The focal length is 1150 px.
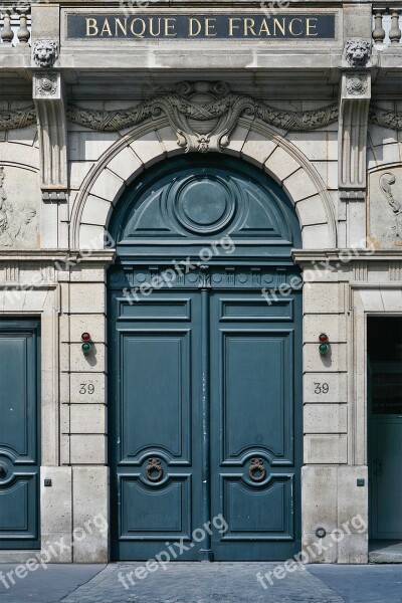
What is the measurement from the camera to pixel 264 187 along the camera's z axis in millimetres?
15750

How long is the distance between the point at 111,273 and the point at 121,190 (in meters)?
1.14

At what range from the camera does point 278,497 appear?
611 inches

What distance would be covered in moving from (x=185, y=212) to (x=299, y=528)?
4530 mm

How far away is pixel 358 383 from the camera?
15.3 metres

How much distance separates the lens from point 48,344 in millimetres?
15305

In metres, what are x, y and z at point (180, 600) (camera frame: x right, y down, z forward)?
(-0.23, 3.37, 12.98)

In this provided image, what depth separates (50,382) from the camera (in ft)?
50.1

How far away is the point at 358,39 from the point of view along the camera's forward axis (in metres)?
15.0

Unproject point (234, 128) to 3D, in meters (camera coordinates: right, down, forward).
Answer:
(0.45, -2.33, 15.49)

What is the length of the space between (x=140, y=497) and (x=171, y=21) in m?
6.36

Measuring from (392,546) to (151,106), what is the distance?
6.79 metres

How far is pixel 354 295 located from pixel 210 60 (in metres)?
3.63

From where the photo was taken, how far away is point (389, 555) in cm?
1527

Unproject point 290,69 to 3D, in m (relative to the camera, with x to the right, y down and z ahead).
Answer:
(1.17, -3.02, 15.02)

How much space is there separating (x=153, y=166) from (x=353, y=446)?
4.63m

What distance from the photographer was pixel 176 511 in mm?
15492

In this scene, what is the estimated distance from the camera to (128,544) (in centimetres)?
1546
